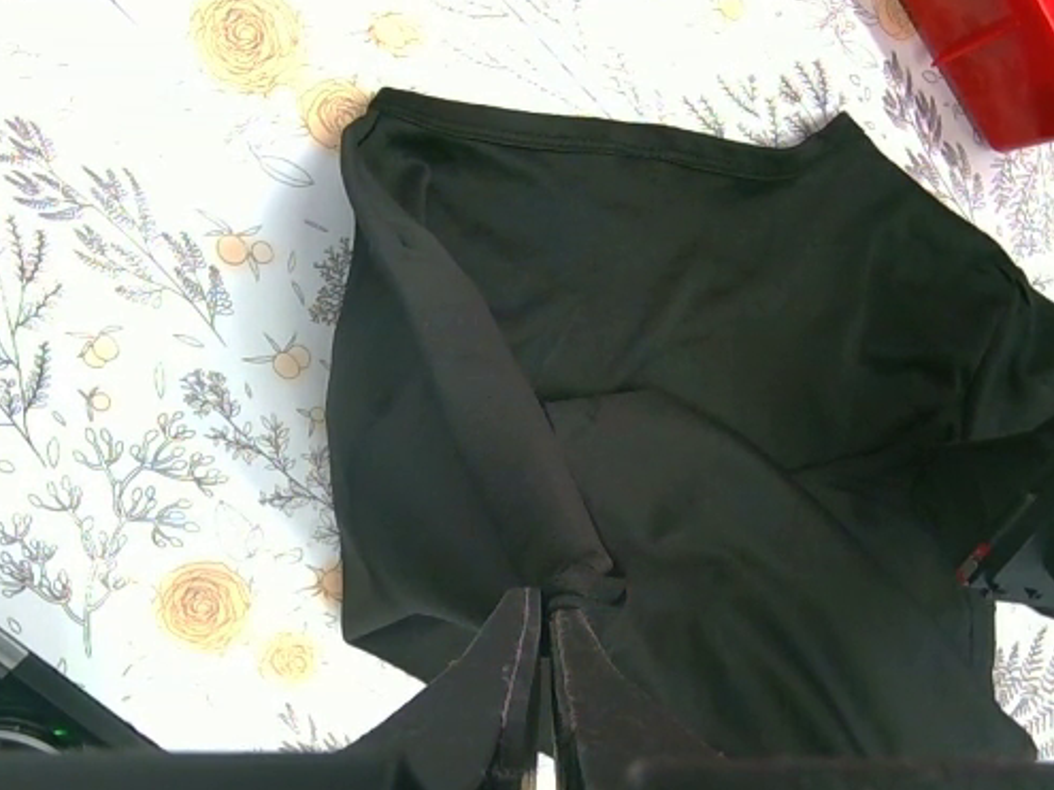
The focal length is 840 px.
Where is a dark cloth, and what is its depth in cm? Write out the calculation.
Position in the image: (707, 388)
Edge pixels: (328, 409), (1032, 449)
Apparent span = √((1032 − 328)² + (449 − 409)²) = 705 px
Physical span ≈ 29.1 cm
Distance from the camera = focal length × physical span / apparent span = 840 × 29.1 / 705 = 34.7 cm
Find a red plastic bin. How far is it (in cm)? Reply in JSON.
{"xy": [1016, 56], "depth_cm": 35.1}
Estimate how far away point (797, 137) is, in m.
0.38
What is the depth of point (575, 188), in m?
0.35
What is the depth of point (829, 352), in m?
0.40
